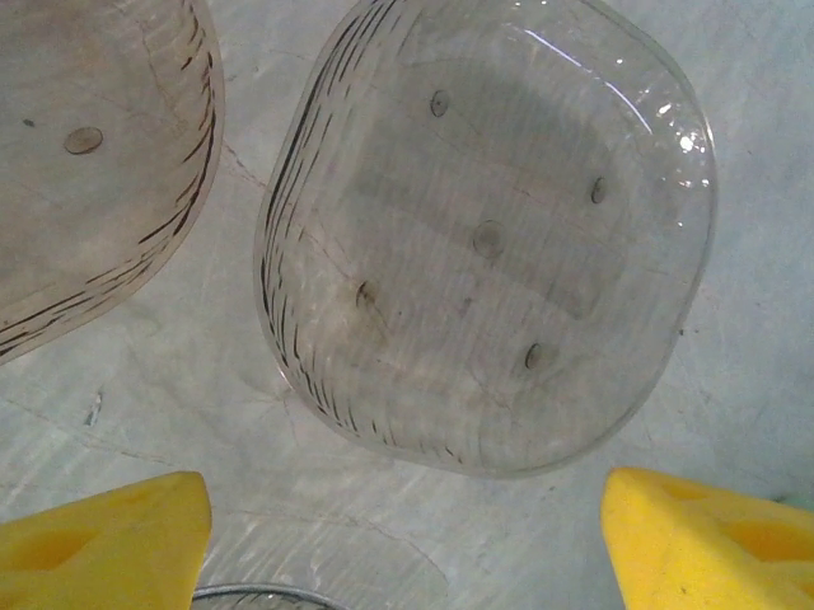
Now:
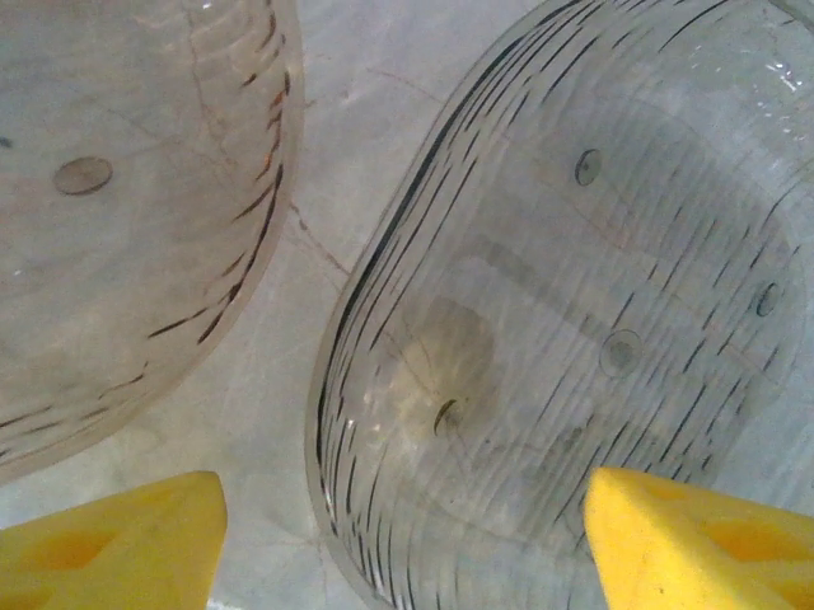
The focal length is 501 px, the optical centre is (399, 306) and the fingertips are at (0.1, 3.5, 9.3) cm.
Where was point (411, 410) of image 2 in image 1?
[338, 292]
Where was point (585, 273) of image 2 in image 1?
[452, 181]
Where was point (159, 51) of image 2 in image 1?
[125, 51]
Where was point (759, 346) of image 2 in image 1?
[600, 225]
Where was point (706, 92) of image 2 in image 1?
[517, 40]
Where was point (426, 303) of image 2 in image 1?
[335, 210]
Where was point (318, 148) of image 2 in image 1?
[243, 108]
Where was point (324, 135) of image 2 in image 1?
[246, 99]
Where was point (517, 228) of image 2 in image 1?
[393, 151]
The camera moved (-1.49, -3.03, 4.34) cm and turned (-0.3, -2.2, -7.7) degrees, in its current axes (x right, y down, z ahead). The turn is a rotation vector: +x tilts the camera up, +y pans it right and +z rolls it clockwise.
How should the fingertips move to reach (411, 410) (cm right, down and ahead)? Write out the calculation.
In image 1: (338, 292)
Lens distortion: small
With the camera's turn undone = (338, 292) rotated by (0.3, 2.2, 7.7) degrees = (360, 283)
Disparity in y = 283 - 410 = -127 px
Pixels from centre = 283 - 306 = -23 px
Depth = (focal length * move down - pixels from centre * move ahead) / disparity = (501 * (-3.03) - (-23) * 4.34) / (-127) = (-1518.03 - (-99.82)) / (-127) = -1418.21 / (-127) = 11.2 cm
Right of the camera = (x - centre x) * depth / focal length = (411 - 399) * 11.2 / 501 = 0.3 cm
Down from the camera = (y - centre y) * depth / focal length = (410 - 306) * 11.2 / 501 = 2.3 cm
Offset = (right, down, depth) - fingertips = (0.3, 2.3, 11.2) - (0.1, 3.5, 9.3) = (0.2, -1.2, 1.9) cm
Between the fingers? no
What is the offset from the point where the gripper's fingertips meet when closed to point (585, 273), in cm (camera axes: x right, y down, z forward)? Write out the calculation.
In image 1: (452, 181)
Lens distortion: small
With the camera's turn undone = (452, 181) rotated by (0.3, 2.2, 7.7) degrees = (488, 187)
Disparity in x = 488 - 585 = -97 px
Pixels from centre = 488 - 399 = 89 px
Depth = (focal length * move right - pixels from centre * move ahead) / disparity = (501 * (-1.49) - 89 * 4.34) / (-97) = (-746.49 - 386.26) / (-97) = -1132.75 / (-97) = 11.7 cm
Right of the camera = (x - centre x) * depth / focal length = (585 - 399) * 11.7 / 501 = 4.3 cm
Down from the camera = (y - centre y) * depth / focal length = (273 - 306) * 11.7 / 501 = -0.8 cm
Offset = (right, down, depth) - fingertips = (4.3, -0.8, 11.7) - (0.1, 3.5, 9.3) = (4.2, -4.3, 2.4) cm
Between the fingers? no
